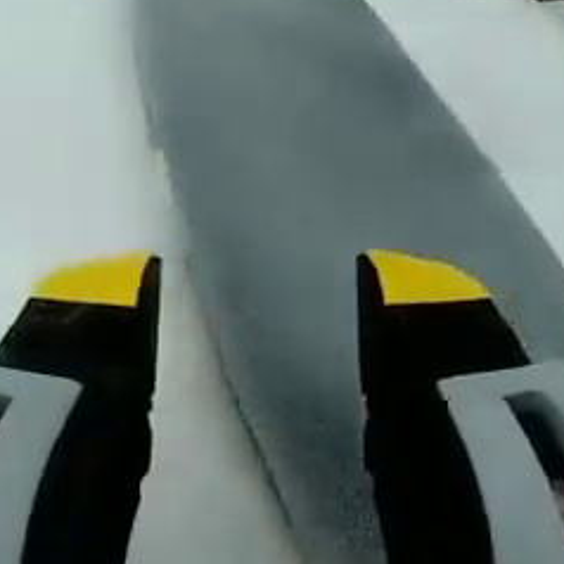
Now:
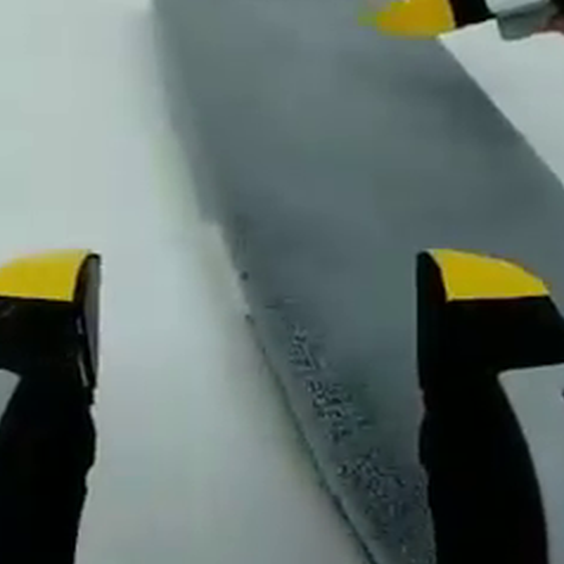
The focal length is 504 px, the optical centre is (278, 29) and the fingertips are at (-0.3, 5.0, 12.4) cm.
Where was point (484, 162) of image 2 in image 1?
[429, 158]
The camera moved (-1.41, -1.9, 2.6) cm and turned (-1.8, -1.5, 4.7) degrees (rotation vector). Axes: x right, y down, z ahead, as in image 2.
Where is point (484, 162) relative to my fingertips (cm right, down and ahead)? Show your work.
Match in image 1: (429, 158)
Lens distortion: too large to triangulate
Depth by eye ≈ 25.4 cm
Right of the camera ≈ 11.3 cm
Down from the camera ≈ 7.3 cm
From the fingertips = (right, down, depth) - fingertips = (11.3, 7.3, 25.4) - (-0.3, 5.0, 12.4) = (11.6, 2.3, 13.0) cm
Would the fingertips close on that exact spot? no
